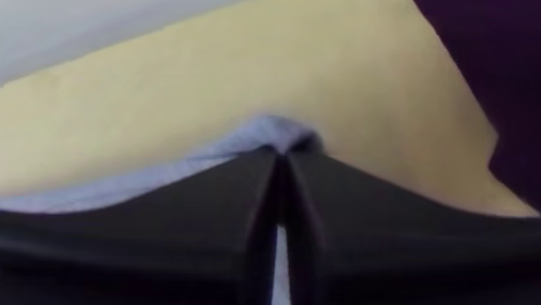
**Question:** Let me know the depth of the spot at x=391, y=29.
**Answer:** 0.220 m

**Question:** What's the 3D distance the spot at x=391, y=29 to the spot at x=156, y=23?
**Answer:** 0.281 m

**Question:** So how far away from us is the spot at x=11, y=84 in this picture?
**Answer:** 0.371 m

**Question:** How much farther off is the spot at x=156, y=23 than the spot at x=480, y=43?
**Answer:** 0.279 m

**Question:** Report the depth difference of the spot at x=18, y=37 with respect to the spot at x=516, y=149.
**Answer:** 0.278 m

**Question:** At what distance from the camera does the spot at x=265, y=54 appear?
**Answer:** 0.251 m

